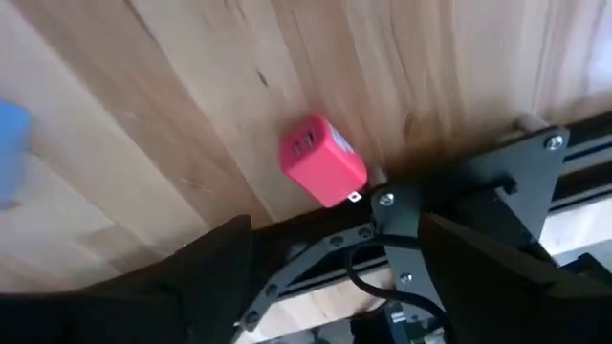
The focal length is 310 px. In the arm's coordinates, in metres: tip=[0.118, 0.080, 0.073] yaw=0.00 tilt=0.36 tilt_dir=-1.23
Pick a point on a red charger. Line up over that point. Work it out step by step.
Red charger: at (321, 162)
Spot straight below the gripper: (310, 103)
Error right in the image ≈ 0.002 m
Error up in the image ≈ -0.017 m
Image right, in the arm's axes = (cos(yaw), sin(yaw)) = (cos(0.00), sin(0.00)) = (1.000, 0.000)
Image up, in the arm's axes = (-sin(yaw), cos(yaw)) = (0.000, 1.000)
Move = error right * image right + error up * image up = 0.002 * (1.000, 0.000) + (-0.017) * (0.000, 1.000) = (0.002, -0.017) m
New position = tip + move = (0.118, 0.080) + (0.002, -0.017) = (0.120, 0.063) m
Distance to move = sqrt(0.002^2 + (-0.017)^2) = 0.017 m
Lined up before the move (within 0.02 m)? 0.017 < 0.02, so yes
